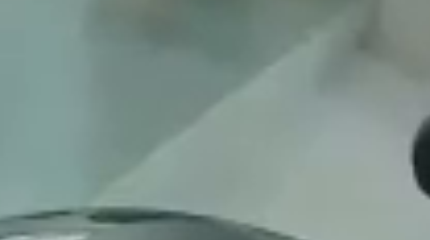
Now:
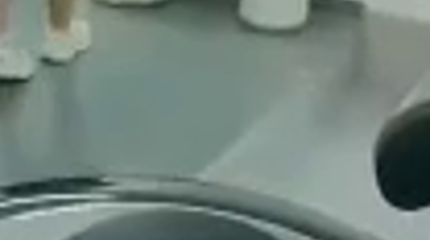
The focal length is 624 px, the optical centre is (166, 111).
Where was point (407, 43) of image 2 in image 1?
[421, 10]
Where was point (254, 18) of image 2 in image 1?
out of view
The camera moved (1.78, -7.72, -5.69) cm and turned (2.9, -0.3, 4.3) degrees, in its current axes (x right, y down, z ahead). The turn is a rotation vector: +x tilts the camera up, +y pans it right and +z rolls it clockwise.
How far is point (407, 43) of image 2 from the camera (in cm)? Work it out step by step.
In image 1: (421, 10)
Lens distortion: too large to triangulate
Estimated depth ~ 255.9 cm
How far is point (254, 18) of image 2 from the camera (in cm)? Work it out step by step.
In image 1: out of view, so can't triangulate
Estimated depth ~ 256.7 cm
